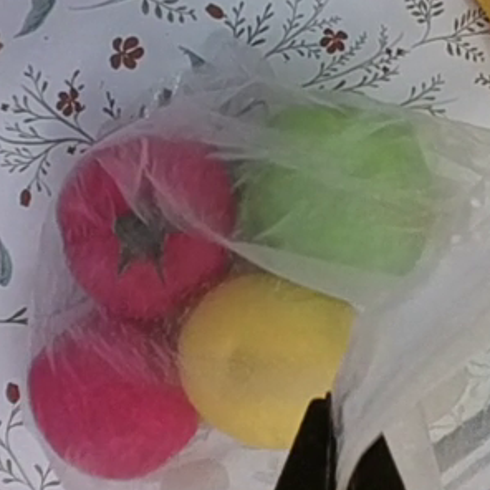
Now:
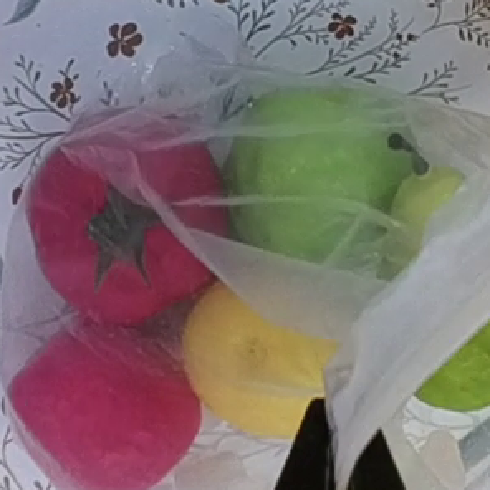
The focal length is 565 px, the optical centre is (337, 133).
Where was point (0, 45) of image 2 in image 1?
[10, 56]
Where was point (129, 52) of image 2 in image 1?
[131, 64]
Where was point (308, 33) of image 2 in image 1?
[301, 48]
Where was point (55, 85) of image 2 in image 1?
[61, 94]
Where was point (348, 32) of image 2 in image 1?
[339, 46]
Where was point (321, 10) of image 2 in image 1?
[314, 26]
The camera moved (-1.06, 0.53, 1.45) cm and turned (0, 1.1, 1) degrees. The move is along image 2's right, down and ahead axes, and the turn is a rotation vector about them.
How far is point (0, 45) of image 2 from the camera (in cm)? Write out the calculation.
Match in image 1: (10, 56)
Lens distortion: too large to triangulate
Estimated depth ≈ 21.9 cm
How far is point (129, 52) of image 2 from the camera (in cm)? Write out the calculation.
Match in image 1: (131, 64)
Lens distortion: too large to triangulate
Estimated depth ≈ 23.9 cm
